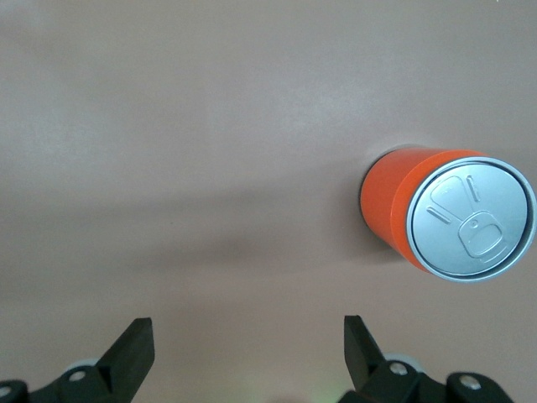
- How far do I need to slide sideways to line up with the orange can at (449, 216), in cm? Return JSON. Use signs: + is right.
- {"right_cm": 24.0}
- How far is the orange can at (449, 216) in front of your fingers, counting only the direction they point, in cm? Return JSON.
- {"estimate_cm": 24.8}
